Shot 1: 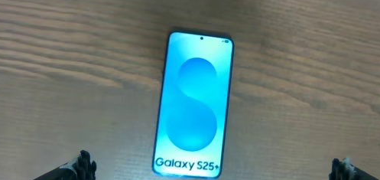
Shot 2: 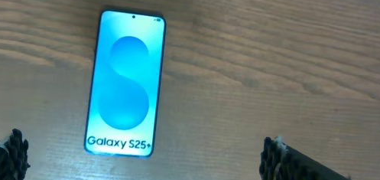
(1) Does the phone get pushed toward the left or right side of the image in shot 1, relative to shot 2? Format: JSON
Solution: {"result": "right"}
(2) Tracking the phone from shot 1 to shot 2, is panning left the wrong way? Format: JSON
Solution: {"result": "no"}
